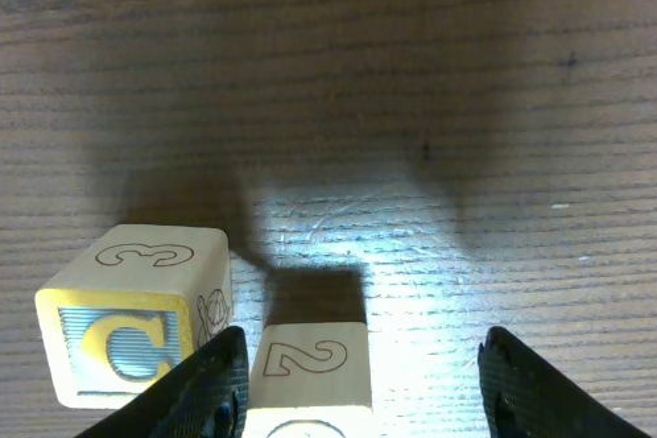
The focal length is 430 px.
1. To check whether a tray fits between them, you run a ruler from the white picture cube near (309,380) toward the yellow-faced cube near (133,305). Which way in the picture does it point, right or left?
left
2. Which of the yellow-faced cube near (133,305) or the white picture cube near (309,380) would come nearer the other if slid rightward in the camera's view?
the yellow-faced cube
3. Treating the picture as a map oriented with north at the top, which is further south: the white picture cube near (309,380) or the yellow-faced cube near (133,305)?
the white picture cube
